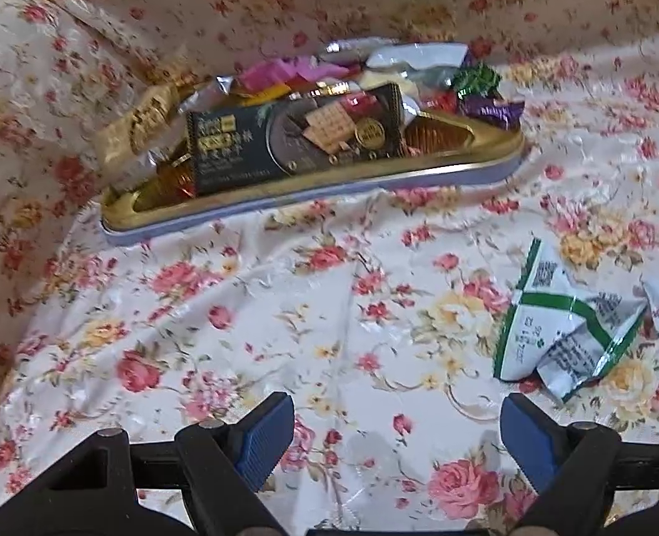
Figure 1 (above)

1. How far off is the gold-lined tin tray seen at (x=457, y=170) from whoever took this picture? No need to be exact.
0.27 m.
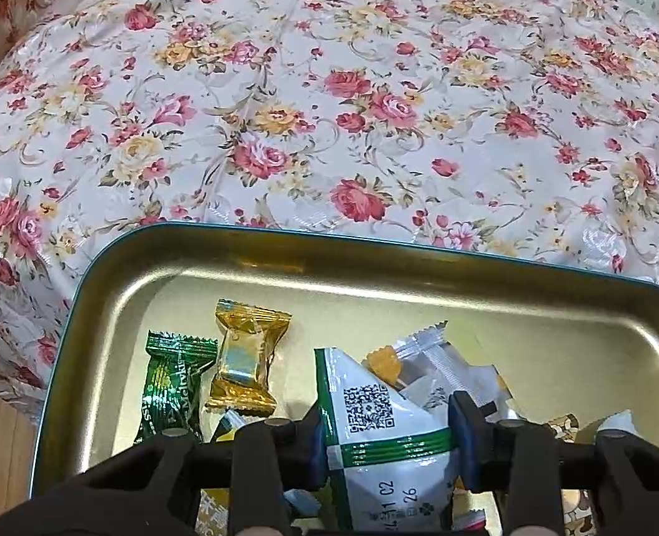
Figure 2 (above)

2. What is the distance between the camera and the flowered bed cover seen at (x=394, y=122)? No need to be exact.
0.26 m.
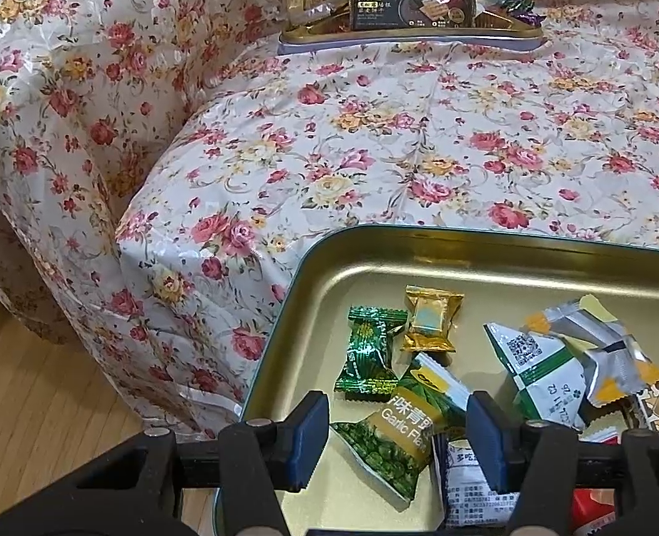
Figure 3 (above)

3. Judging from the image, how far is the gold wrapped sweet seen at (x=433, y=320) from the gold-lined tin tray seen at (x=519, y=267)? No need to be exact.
0.07 m.
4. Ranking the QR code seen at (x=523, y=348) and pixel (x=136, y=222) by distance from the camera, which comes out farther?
Pixel (x=136, y=222).
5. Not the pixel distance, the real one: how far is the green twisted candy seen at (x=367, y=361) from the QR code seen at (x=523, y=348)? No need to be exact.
0.08 m.
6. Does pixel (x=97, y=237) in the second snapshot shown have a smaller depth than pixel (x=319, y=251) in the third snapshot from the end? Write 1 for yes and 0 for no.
1
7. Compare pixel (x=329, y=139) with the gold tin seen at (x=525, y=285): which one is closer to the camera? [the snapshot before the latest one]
The gold tin seen at (x=525, y=285).
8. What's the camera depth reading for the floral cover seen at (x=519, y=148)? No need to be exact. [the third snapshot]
0.34 m.
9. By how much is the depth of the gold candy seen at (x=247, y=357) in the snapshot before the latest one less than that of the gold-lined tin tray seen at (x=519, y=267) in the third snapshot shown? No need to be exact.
0.08 m.
